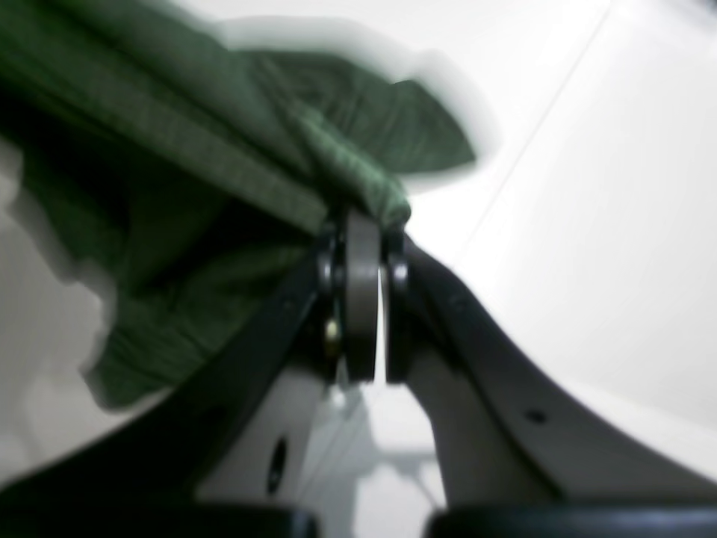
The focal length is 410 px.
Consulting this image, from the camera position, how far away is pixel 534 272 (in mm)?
331

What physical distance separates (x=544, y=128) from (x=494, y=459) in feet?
1.117

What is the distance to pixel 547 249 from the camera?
1.086 feet

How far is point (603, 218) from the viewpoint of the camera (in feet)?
1.087

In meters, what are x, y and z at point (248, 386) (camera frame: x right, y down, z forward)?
(-0.016, 0.018, 0.062)

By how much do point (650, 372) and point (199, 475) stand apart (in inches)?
15.09

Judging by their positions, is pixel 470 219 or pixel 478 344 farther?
pixel 470 219

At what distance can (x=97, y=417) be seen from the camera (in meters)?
0.318

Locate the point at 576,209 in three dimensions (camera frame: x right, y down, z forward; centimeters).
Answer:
(18.1, -4.9, 33.2)

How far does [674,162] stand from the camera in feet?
1.089

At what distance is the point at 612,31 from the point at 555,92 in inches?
3.00

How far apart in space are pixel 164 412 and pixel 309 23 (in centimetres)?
36.3

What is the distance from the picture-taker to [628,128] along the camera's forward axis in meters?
0.334

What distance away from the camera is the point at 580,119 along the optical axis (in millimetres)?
335

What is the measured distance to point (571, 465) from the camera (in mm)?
47

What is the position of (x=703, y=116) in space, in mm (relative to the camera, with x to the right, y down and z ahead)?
(292, -129, 333)

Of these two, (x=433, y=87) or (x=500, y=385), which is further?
(x=433, y=87)

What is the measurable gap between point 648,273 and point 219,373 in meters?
0.372

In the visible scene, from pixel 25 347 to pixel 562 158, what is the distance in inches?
17.87

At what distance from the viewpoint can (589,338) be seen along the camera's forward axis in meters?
0.328
